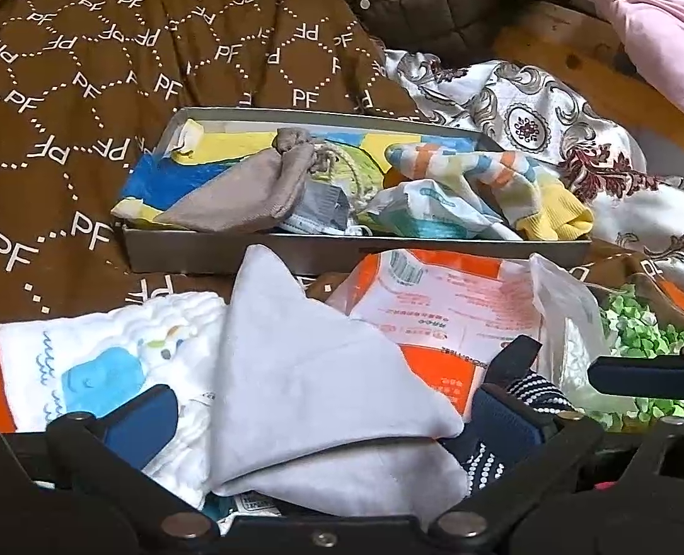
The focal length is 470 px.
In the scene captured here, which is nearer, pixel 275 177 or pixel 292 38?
pixel 275 177

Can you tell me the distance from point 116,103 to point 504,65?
1.889 ft

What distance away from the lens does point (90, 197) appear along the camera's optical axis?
1.028ft

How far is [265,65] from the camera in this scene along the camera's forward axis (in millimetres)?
543

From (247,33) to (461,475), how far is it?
0.573 metres

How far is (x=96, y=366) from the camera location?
0.191 metres

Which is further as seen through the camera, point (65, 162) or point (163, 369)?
point (65, 162)

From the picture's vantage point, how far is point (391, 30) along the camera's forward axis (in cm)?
80.1

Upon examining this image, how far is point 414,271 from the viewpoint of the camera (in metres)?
0.280

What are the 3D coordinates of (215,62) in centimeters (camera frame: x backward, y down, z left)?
(-52.0, -26.3, 15.3)

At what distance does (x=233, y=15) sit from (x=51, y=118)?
0.331 meters

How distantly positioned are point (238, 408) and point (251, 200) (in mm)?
185

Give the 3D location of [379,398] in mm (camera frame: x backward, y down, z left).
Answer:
(-166, 43, -14)

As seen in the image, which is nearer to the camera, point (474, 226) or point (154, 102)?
point (474, 226)

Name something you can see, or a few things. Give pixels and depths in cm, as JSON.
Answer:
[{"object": "tray", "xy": [206, 254], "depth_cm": 30.2}]

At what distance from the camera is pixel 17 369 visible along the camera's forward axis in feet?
0.562

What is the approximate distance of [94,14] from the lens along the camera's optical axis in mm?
429

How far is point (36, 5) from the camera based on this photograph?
1.319ft
